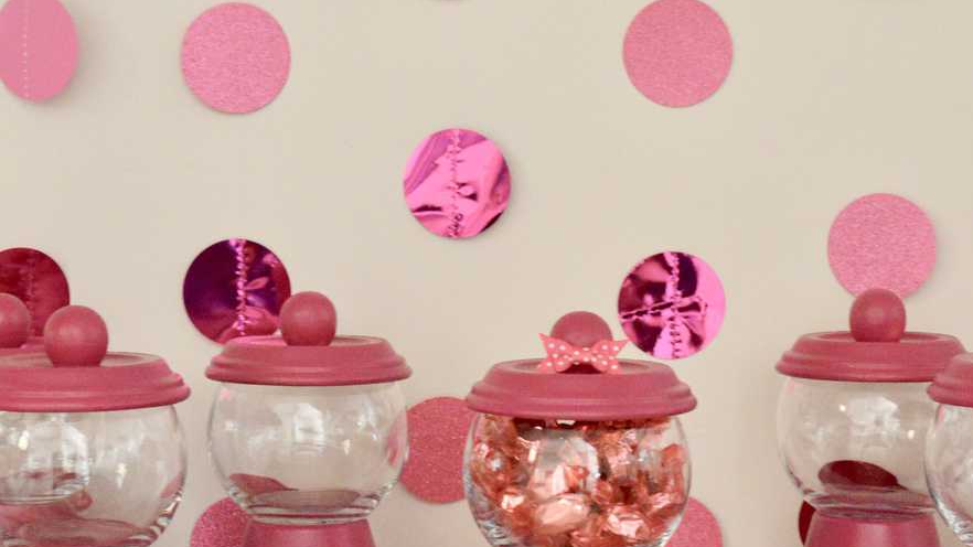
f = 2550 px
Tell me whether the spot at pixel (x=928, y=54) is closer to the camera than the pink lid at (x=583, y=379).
No
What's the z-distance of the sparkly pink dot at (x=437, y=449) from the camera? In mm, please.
1330
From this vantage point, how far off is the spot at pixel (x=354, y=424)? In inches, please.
48.9
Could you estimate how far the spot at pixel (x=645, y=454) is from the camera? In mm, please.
1153
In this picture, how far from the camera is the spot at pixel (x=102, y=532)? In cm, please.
117.3
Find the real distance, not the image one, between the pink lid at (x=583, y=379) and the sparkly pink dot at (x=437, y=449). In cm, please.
21.5
